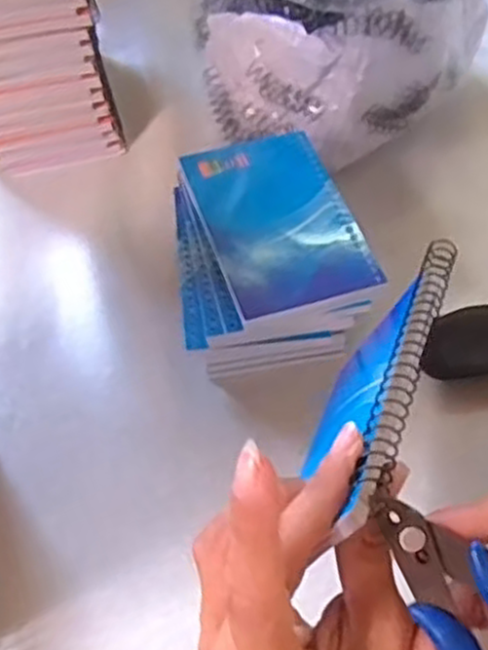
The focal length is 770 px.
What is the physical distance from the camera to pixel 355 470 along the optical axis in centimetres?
24.7

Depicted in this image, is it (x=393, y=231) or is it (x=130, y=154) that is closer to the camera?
(x=393, y=231)

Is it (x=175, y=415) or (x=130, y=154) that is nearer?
(x=175, y=415)

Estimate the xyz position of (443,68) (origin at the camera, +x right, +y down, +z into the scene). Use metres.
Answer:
(0.130, -0.165, 0.501)

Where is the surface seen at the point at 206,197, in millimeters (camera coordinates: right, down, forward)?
(-20, -73, 455)

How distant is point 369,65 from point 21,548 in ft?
1.12

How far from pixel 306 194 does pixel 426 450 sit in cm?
16.1

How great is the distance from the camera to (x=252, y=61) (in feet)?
1.63

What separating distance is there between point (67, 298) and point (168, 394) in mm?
98

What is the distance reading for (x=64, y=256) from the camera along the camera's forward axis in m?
0.51

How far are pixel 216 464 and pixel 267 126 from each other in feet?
0.76

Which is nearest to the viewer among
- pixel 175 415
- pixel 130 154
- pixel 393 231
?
pixel 175 415

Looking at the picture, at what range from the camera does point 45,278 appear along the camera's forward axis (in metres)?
0.50

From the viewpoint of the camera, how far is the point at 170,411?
17.38 inches

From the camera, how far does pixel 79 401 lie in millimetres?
449

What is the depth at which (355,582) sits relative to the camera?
249 millimetres

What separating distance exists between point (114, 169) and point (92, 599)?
304 mm

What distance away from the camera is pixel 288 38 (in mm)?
478

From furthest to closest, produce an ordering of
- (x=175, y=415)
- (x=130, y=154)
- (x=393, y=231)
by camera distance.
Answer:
(x=130, y=154) > (x=393, y=231) > (x=175, y=415)

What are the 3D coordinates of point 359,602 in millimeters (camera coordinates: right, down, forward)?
(38, 91, 246)

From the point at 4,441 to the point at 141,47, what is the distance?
1.208 feet

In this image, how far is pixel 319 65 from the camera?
475 millimetres
